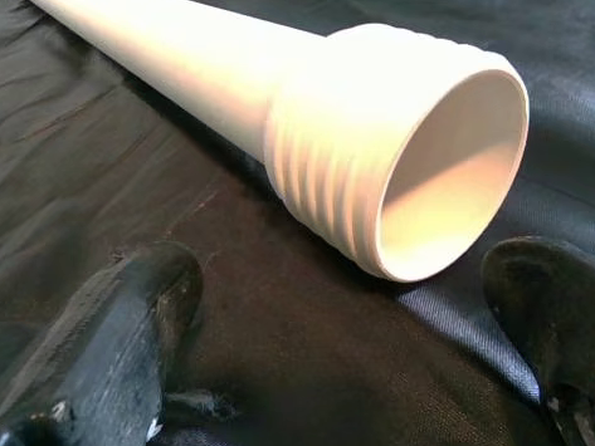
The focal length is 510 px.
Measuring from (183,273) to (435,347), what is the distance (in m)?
0.055

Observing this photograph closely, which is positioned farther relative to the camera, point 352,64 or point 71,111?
point 71,111

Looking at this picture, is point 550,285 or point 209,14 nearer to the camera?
point 550,285

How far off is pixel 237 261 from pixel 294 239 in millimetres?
17

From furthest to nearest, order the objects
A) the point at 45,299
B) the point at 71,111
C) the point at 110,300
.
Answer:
the point at 71,111
the point at 45,299
the point at 110,300

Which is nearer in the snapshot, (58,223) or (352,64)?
(352,64)

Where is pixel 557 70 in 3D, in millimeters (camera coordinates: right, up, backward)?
(90, 53, -171)

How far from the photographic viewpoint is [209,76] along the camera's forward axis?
0.464ft

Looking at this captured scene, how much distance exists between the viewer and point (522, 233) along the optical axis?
124mm

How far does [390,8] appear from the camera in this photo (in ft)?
0.781

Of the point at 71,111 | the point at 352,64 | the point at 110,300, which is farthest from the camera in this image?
the point at 71,111

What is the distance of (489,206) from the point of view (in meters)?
0.118

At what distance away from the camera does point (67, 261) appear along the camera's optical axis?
0.155m

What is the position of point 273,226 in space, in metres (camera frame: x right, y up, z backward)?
(-0.007, -0.001, -0.146)

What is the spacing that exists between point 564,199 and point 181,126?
0.140m

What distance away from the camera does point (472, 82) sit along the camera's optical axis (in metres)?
0.100

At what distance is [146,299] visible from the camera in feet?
0.249

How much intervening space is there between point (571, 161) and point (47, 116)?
0.705 ft

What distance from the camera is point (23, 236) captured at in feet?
0.554

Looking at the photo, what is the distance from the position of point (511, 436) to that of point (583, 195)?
7.0 centimetres

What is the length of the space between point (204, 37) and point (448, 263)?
0.321 ft

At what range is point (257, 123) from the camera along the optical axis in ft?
0.395

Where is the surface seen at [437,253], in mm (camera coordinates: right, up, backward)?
(32, -7, -116)
